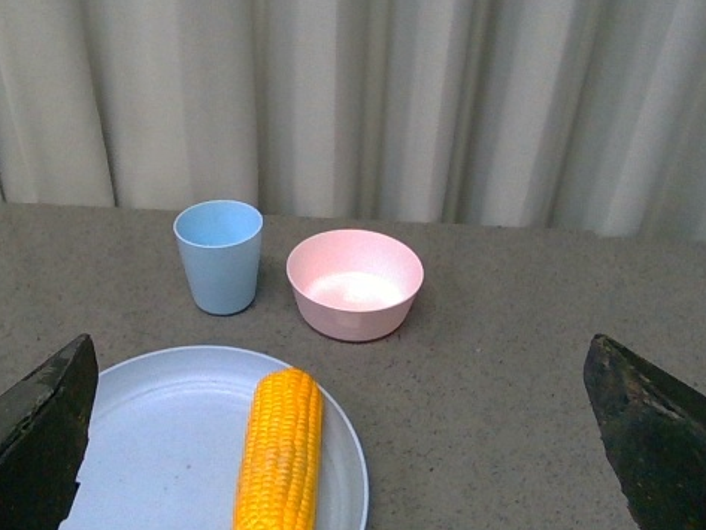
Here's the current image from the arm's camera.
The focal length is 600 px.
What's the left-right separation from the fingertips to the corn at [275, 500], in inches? Left: 0.5 in.
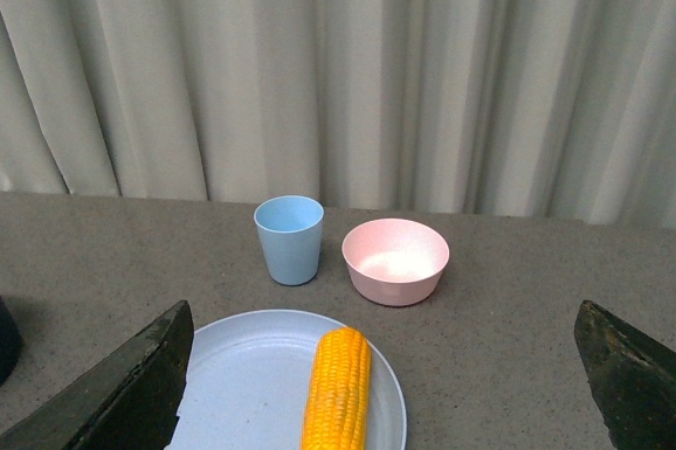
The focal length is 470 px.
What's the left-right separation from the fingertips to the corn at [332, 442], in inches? Left: 0.5 in.
